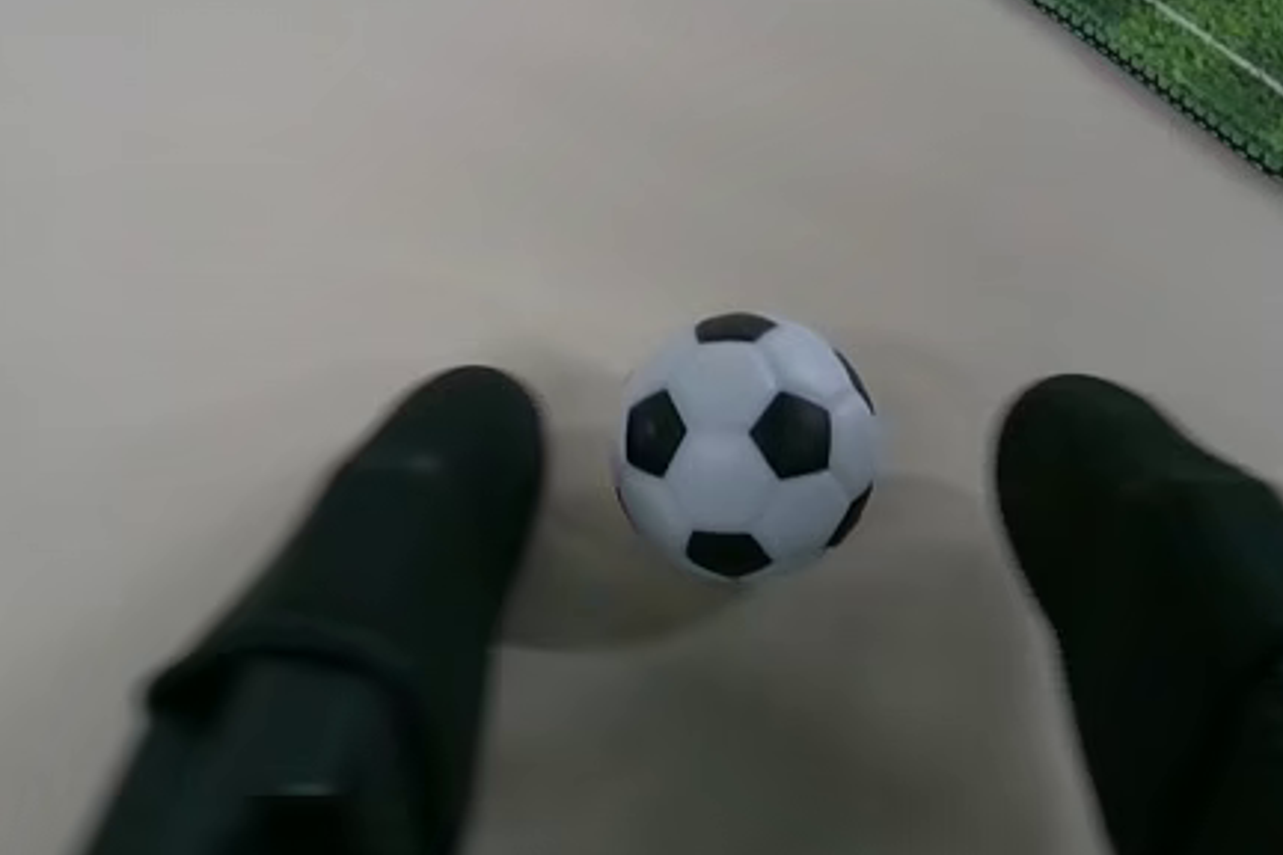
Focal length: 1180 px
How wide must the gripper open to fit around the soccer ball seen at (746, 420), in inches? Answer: 0.9 inches
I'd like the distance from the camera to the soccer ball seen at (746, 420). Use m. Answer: 0.095 metres
